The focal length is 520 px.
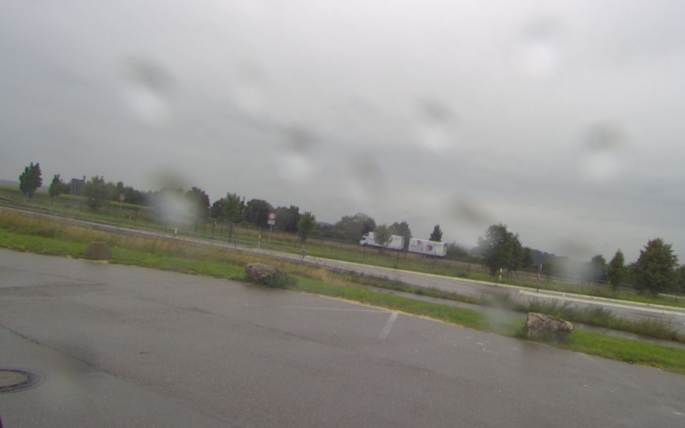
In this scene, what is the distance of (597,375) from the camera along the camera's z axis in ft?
22.6

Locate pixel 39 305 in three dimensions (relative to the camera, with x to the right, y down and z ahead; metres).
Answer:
(-4.30, 1.27, 7.70)

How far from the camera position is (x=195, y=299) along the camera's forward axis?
31.8 ft

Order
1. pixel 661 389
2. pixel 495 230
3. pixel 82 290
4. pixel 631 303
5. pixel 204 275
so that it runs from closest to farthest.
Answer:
pixel 661 389
pixel 82 290
pixel 204 275
pixel 631 303
pixel 495 230

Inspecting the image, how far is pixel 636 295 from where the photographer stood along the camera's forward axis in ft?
133

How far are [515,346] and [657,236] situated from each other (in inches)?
1863

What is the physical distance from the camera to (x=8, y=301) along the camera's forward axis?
7.74 metres

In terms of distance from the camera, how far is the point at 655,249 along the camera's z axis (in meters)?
46.3

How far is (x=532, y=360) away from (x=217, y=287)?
6699 millimetres

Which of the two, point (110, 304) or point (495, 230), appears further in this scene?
point (495, 230)

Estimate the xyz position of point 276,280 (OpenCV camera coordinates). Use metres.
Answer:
(-1.54, 1.54, 12.47)

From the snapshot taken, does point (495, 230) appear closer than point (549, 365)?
No

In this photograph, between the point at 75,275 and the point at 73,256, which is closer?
the point at 75,275

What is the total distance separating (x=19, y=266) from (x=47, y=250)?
287cm

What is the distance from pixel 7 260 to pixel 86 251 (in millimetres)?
2169

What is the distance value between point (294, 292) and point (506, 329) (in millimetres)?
4845

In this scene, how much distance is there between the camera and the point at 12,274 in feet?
33.0

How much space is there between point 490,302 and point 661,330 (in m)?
6.95

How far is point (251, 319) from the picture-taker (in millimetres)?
8202

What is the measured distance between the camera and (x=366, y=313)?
402 inches

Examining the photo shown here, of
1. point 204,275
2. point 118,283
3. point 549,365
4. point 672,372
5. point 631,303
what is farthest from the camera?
point 631,303

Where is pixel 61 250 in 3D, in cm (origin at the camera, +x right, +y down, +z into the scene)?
(-744, 95, 1439)

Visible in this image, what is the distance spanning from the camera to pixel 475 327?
9917mm
